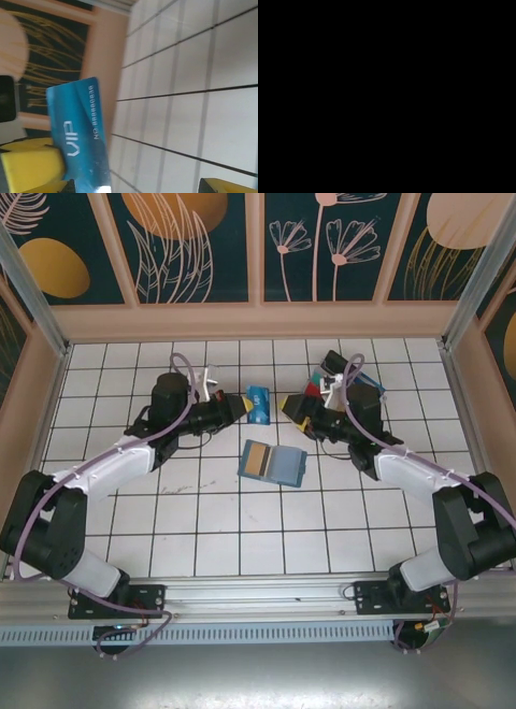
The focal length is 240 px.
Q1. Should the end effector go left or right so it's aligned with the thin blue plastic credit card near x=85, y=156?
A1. Left.

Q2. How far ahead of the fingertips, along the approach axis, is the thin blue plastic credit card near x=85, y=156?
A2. 38 millimeters.

